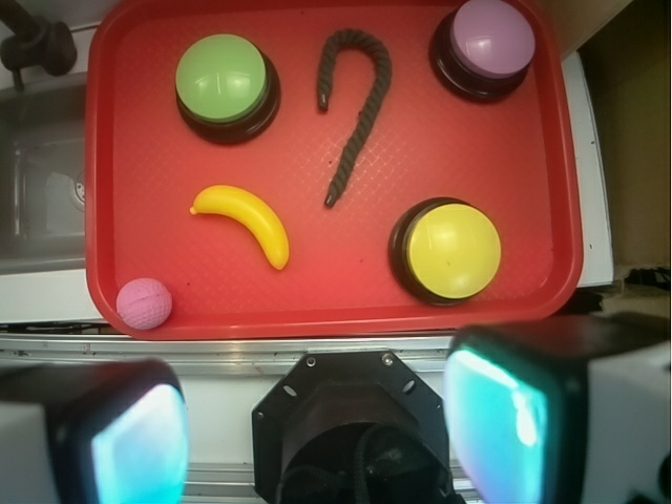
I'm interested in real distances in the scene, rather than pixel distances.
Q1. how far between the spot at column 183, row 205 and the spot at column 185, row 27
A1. around 169 mm

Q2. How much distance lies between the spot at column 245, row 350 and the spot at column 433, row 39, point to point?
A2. around 325 mm

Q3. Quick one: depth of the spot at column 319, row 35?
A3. around 307 mm

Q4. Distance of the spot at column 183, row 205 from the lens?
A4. around 301 mm

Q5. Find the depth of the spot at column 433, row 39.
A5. around 304 mm

